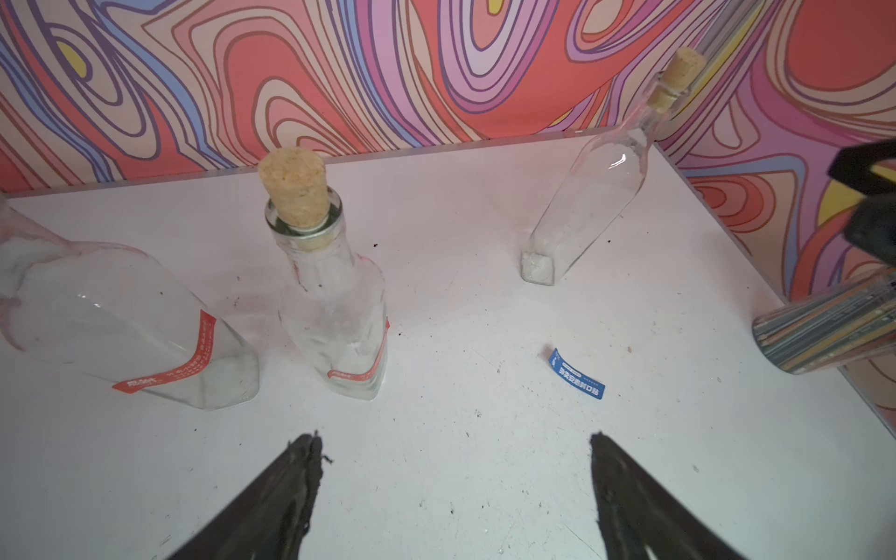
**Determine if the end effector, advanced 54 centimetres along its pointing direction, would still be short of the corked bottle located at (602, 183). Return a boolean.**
false

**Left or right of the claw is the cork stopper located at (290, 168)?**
left

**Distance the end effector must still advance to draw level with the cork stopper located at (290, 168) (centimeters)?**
5.4 centimetres

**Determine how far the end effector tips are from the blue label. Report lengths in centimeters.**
33.6 centimetres

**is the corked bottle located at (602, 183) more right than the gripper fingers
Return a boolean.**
true

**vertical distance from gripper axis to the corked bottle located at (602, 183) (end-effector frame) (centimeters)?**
2.6 centimetres up

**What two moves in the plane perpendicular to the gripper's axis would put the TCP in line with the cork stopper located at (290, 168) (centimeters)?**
5.7 centimetres left, 6.9 centimetres up

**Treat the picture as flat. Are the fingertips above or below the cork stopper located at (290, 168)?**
below

